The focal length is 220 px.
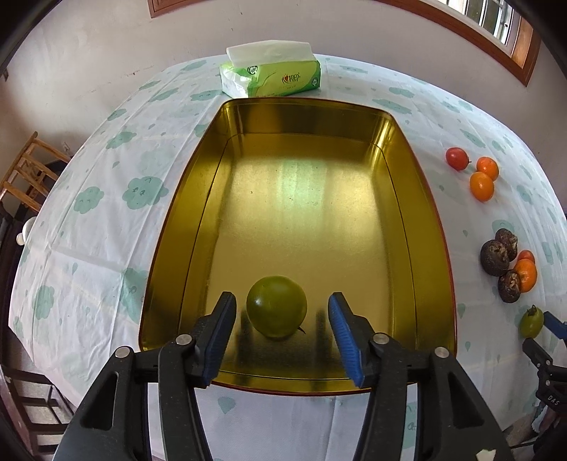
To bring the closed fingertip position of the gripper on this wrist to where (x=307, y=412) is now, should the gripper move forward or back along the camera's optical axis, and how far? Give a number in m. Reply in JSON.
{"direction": "back", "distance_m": 0.019}

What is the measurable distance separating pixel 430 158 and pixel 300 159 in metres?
0.175

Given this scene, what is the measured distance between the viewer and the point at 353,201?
185mm

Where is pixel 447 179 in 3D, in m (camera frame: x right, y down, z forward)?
(0.202, -0.075, 0.204)

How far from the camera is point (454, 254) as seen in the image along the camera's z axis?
160 millimetres

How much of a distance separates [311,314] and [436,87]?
67.8 cm

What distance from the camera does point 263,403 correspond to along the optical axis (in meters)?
0.114

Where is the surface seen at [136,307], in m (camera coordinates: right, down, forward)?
(-0.117, 0.054, 0.142)

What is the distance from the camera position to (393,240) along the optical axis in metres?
0.167

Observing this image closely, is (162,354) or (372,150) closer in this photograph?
(162,354)

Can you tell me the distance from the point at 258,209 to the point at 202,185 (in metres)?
0.052

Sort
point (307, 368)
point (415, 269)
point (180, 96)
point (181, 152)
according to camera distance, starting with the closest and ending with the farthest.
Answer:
point (307, 368)
point (415, 269)
point (181, 152)
point (180, 96)

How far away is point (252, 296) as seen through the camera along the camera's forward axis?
4.68 inches

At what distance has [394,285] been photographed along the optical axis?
0.150m

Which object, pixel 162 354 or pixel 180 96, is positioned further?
pixel 180 96

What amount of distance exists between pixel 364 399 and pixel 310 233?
0.435 feet

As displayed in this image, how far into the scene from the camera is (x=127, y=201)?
191 millimetres

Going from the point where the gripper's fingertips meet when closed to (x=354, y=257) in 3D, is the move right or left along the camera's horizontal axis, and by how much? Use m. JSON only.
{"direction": "right", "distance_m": 0.056}

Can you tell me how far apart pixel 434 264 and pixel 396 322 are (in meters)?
0.051

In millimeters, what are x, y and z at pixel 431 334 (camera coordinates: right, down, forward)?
(98, 62, 109)

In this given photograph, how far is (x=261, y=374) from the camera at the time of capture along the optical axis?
124 millimetres

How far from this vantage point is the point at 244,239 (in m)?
0.168

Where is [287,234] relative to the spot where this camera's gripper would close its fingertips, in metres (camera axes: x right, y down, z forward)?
(0.004, -0.040, 0.040)

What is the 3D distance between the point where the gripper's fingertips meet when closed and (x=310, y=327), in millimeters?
31

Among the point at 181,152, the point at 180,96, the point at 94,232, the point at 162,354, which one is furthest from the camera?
the point at 180,96

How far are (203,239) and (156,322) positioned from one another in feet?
0.262

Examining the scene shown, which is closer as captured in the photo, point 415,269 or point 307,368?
point 307,368
